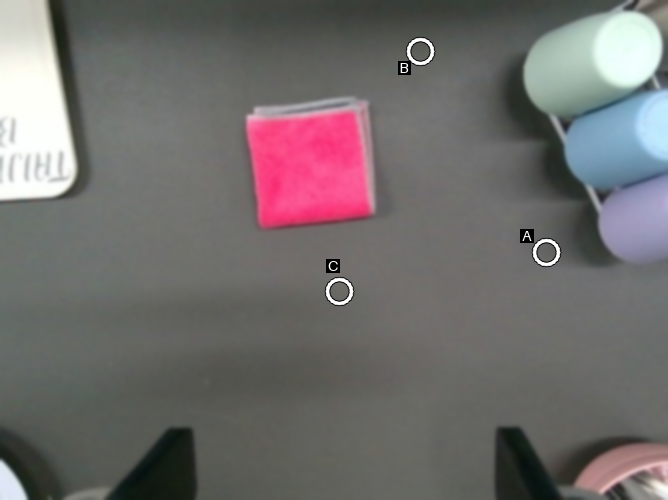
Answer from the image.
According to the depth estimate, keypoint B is fifty-one centimetres from the camera.
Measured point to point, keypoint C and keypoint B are twenty-six centimetres apart.
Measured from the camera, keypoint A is fifty-four centimetres away.
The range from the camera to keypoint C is fifty-six centimetres.
